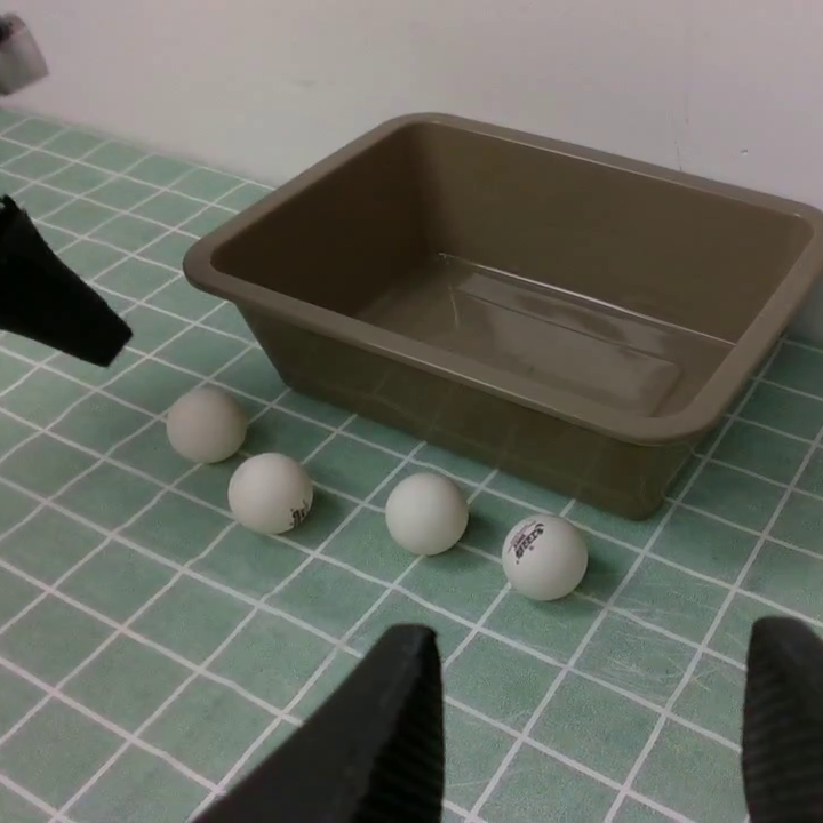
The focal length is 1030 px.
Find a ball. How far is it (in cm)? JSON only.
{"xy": [544, 550], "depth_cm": 47.7}
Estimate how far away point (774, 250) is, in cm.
60.2
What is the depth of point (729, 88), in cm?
58.0
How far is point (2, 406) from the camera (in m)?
0.63
